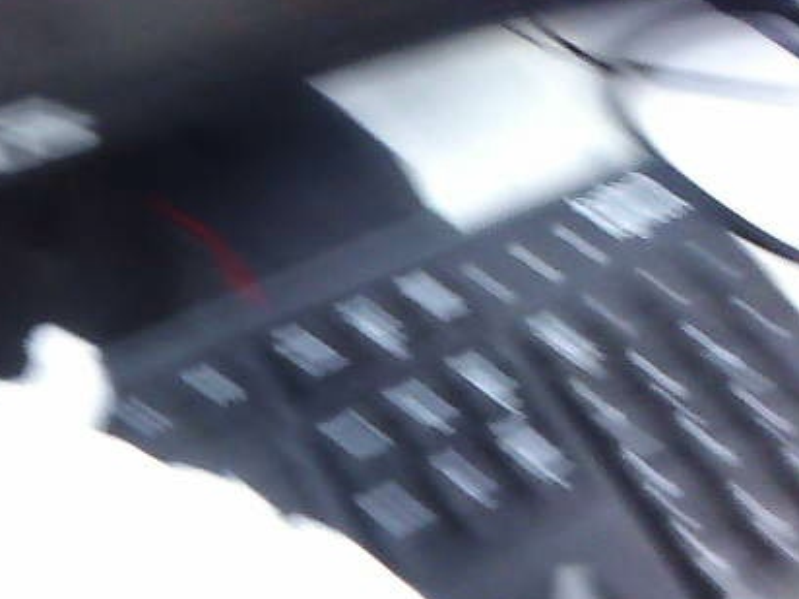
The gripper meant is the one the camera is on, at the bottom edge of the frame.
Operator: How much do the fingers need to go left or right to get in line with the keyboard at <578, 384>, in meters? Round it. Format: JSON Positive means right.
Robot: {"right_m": 0.07}
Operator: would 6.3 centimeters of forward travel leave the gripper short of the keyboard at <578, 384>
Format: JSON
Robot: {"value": true}
